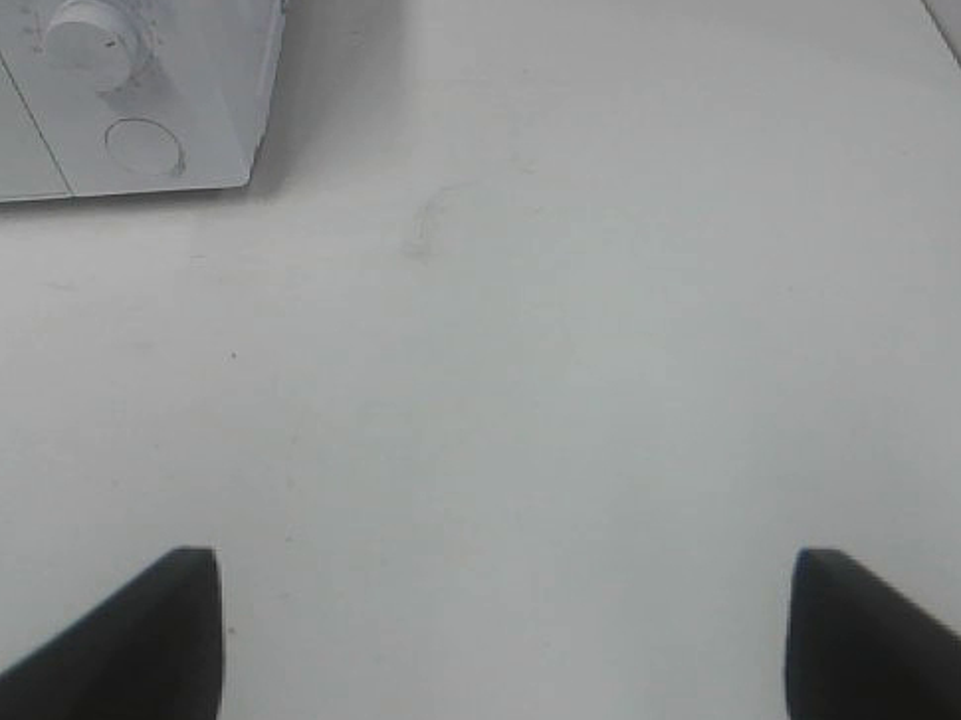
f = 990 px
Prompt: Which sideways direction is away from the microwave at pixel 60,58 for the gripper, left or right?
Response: right

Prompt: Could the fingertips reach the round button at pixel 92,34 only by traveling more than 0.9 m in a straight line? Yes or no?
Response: no

